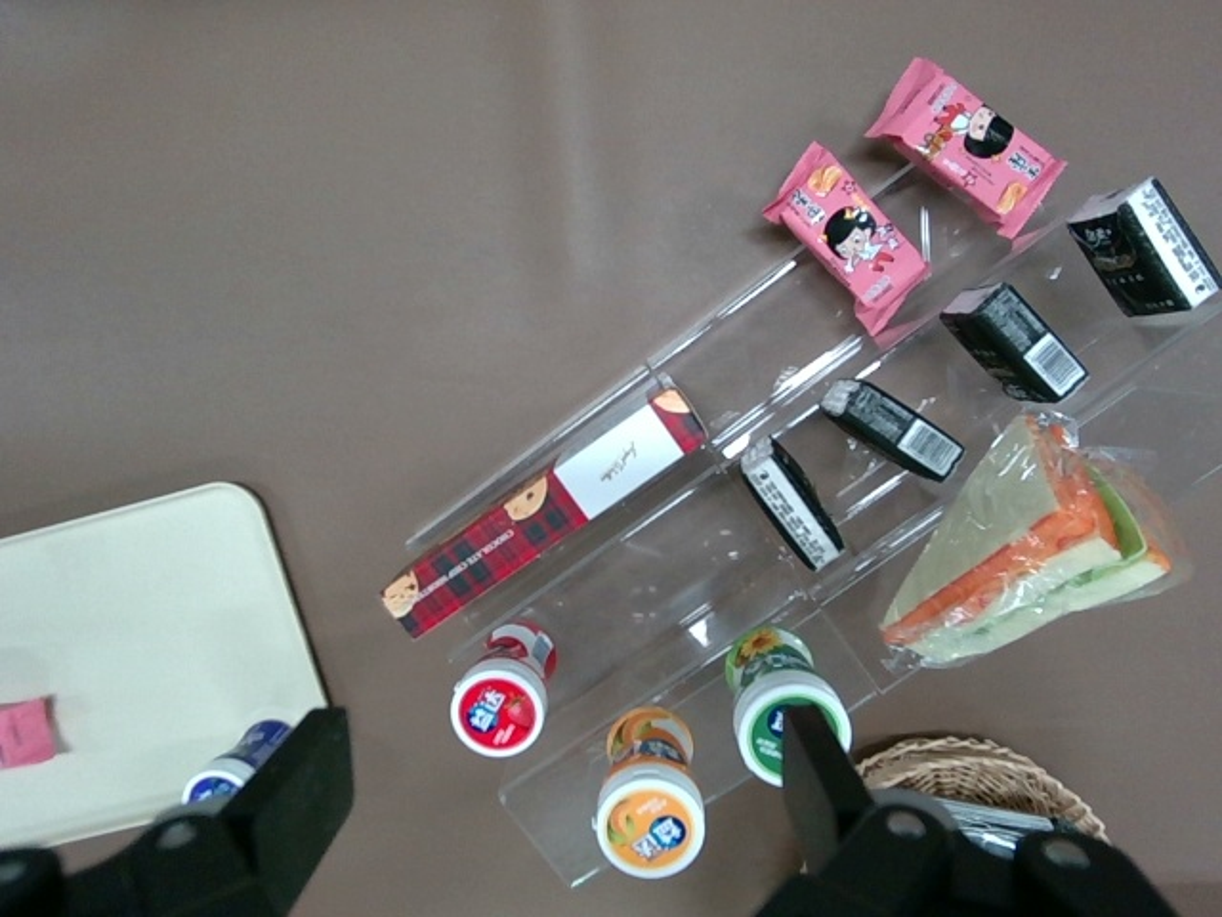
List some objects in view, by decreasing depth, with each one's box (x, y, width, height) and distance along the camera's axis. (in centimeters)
- white tray: [0, 483, 327, 365], 60.7 cm
- clear plastic display rack: [409, 168, 813, 718], 58.8 cm
- wicker basket: [857, 737, 250, 104], 55.4 cm
- pink snack packet: [764, 143, 166, 193], 48.1 cm
- pink snack packet: [865, 57, 200, 182], 47.1 cm
- red plaid cookie box: [382, 388, 324, 250], 46.9 cm
- small black box: [741, 439, 103, 132], 43.0 cm
- small black box: [821, 380, 143, 101], 42.1 cm
- small black box: [941, 283, 147, 120], 41.2 cm
- small black box: [1069, 178, 153, 137], 40.6 cm
- wrapped sandwich: [882, 415, 306, 250], 33.7 cm

